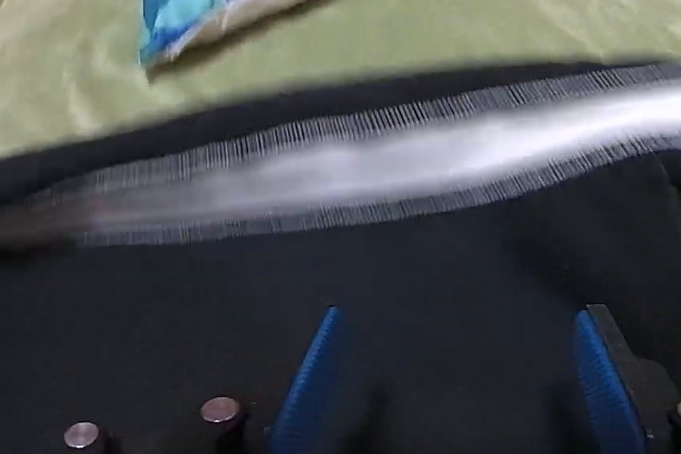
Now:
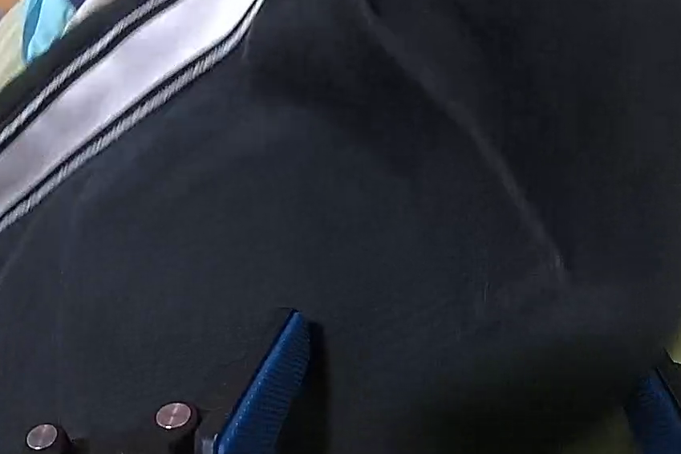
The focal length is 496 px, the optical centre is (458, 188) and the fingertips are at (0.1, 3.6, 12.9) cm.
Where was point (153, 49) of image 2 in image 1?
[394, 160]
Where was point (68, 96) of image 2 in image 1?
[275, 165]
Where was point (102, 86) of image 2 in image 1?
[318, 169]
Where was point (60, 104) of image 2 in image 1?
[261, 167]
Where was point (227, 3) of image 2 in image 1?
[493, 155]
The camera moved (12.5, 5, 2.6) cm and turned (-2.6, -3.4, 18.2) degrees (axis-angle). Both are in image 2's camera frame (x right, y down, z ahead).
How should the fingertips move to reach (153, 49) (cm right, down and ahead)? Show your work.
Match in image 1: (394, 160)
Lens distortion: too large to triangulate
Depth by eye ≈ 18.9 cm
Right of the camera ≈ -13.9 cm
Down from the camera ≈ -6.3 cm
Offset = (right, down, depth) − fingertips = (-13.9, -6.3, 18.9) − (0.1, 3.6, 12.9) = (-14.0, -9.9, 6.0) cm
If I closed now, would that point be between the fingertips? no
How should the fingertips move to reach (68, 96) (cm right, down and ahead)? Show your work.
Match in image 1: (275, 165)
Lens distortion: too large to triangulate
Depth by eye ≈ 18.7 cm
Right of the camera ≈ -19.4 cm
Down from the camera ≈ -4.6 cm
Offset = (right, down, depth) − fingertips = (-19.4, -4.6, 18.7) − (0.1, 3.6, 12.9) = (-19.5, -8.2, 5.8) cm
If I closed now, would that point be between the fingertips? no
